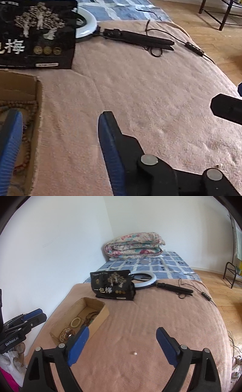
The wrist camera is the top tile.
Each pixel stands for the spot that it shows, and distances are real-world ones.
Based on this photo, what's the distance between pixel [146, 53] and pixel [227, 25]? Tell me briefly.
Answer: distance from pixel [146, 53] to pixel [227, 25] is roughly 186.8 centimeters
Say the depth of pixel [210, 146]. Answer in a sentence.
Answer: Relative to the camera, pixel [210, 146] sits at a depth of 43.4 centimeters.
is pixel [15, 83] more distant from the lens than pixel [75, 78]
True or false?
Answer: false
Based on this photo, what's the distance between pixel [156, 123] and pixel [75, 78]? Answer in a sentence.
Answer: Taking depth into account, pixel [156, 123] and pixel [75, 78] are 18.9 centimeters apart.
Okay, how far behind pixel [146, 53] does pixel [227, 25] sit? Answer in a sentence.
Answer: Behind pixel [146, 53], at a greater camera distance, sits pixel [227, 25], by 144.7 centimeters.
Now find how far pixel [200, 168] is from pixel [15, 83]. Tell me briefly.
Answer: As the crow flies, pixel [15, 83] to pixel [200, 168] is 36.3 centimeters.
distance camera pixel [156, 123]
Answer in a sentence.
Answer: In this image, the depth of pixel [156, 123] is roughly 44.0 centimeters.
